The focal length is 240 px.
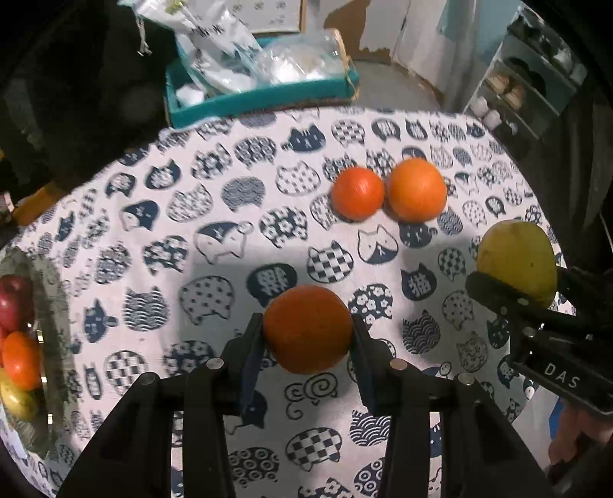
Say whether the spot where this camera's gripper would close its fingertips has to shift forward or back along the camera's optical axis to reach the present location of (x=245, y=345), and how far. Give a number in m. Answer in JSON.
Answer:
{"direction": "back", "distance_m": 0.046}

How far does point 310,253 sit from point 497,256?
141 mm

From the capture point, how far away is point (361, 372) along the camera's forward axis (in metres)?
0.078

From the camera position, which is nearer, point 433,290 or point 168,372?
point 168,372

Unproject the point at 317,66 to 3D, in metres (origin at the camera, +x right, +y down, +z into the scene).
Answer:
(0.023, -0.363, 0.336)

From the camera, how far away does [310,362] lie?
0.314 feet

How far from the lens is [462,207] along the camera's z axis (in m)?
0.235

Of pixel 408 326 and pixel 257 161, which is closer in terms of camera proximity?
pixel 408 326

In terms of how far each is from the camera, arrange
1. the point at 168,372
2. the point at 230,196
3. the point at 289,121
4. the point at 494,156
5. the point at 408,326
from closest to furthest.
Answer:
the point at 168,372 → the point at 408,326 → the point at 230,196 → the point at 289,121 → the point at 494,156

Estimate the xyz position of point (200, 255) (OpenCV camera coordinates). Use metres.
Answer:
(-0.083, -0.003, 0.174)

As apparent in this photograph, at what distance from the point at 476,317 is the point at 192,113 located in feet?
1.483

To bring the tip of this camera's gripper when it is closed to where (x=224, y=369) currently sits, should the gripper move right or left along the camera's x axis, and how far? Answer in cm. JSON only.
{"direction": "left", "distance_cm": 2.7}

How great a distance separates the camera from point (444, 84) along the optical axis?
39.38 inches

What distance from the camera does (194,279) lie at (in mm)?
166

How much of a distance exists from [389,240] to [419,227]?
4.3 centimetres

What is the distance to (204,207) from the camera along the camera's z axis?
19.0 cm

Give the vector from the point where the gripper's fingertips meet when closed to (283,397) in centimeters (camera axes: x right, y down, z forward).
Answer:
(-1.5, 6.3, 1.5)

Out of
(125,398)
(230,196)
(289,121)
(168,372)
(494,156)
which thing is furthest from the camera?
(494,156)

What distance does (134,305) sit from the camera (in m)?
0.140

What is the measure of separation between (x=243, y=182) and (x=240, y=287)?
98 mm

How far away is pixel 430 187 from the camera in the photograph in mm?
177

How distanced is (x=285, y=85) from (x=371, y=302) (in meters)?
0.349

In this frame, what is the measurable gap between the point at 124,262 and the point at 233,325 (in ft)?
0.339

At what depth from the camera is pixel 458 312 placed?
0.184 meters

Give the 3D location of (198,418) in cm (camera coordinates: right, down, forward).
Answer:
(-2.8, 4.2, 4.7)

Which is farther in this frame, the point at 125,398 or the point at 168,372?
the point at 168,372

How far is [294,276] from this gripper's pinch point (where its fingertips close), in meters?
0.058
